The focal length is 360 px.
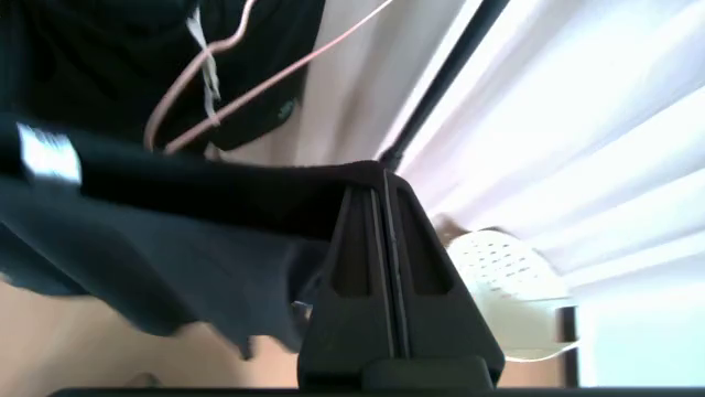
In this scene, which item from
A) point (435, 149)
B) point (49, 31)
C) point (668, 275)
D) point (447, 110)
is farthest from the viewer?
point (668, 275)

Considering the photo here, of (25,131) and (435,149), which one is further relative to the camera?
(435,149)

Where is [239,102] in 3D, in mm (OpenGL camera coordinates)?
(-167, 146, -536)

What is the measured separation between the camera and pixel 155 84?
43.7 cm

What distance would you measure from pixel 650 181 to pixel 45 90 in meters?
1.005

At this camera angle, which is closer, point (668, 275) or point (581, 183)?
point (581, 183)

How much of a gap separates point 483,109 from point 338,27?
1.053ft

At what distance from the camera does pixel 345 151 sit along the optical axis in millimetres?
946

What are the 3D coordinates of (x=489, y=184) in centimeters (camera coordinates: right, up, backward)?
(36.1, 3.8, -93.0)

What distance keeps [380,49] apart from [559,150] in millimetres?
421

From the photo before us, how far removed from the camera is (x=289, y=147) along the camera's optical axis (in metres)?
0.892

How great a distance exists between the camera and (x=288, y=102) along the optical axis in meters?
0.668

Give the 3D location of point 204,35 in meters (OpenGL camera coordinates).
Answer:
(-0.170, 0.189, -0.410)

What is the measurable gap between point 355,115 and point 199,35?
0.463 metres

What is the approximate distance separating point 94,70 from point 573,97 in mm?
660

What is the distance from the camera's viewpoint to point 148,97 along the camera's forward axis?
0.446 meters

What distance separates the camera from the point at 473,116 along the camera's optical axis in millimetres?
725

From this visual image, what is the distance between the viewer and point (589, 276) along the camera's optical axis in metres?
1.161

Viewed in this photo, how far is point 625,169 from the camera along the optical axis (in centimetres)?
72.8

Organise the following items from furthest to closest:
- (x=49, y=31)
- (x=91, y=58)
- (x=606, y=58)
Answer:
(x=606, y=58), (x=91, y=58), (x=49, y=31)

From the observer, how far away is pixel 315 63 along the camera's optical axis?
0.631 m

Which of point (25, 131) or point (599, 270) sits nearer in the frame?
point (25, 131)

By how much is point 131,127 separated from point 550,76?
0.620 metres
